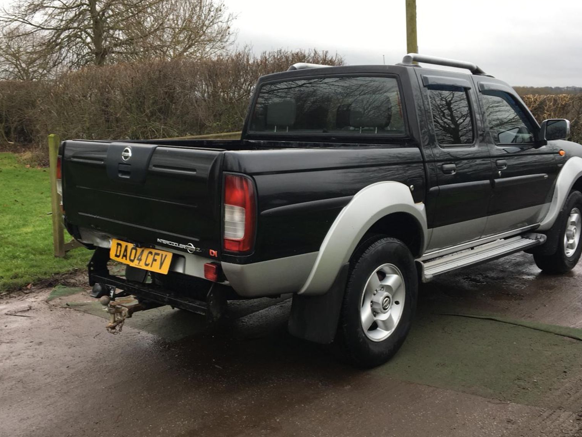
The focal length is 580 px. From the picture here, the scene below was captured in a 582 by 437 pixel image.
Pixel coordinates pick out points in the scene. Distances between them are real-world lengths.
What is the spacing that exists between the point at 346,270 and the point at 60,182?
2293 millimetres

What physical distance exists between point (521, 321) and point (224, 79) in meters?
10.8

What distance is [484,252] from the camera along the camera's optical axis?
205 inches

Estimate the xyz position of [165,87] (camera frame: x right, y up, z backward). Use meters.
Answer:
(-3.07, 3.20, -14.07)

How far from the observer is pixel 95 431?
10.4 feet

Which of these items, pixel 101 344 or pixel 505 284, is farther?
pixel 505 284

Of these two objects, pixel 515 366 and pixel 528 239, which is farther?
pixel 528 239

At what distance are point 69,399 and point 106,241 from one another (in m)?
1.10

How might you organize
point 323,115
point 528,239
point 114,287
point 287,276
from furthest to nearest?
point 528,239 > point 323,115 > point 114,287 > point 287,276

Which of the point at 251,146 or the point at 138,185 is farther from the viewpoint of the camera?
the point at 251,146

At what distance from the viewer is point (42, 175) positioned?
47.4 feet

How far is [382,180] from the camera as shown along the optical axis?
3915 mm

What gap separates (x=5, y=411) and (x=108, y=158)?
1.67 metres

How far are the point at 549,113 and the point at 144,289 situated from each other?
22883 mm

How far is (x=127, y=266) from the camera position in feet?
13.2

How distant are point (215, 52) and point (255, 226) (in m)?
18.7

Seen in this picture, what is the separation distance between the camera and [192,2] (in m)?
20.5

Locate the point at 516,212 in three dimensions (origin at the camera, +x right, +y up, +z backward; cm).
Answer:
(213, 6, -556)

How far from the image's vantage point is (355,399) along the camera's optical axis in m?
3.60

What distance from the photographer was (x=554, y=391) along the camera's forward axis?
3714 millimetres

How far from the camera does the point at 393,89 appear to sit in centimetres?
443

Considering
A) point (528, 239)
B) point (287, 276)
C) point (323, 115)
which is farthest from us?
point (528, 239)

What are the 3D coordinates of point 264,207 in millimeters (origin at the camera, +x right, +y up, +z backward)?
(-144, 58, -3144)
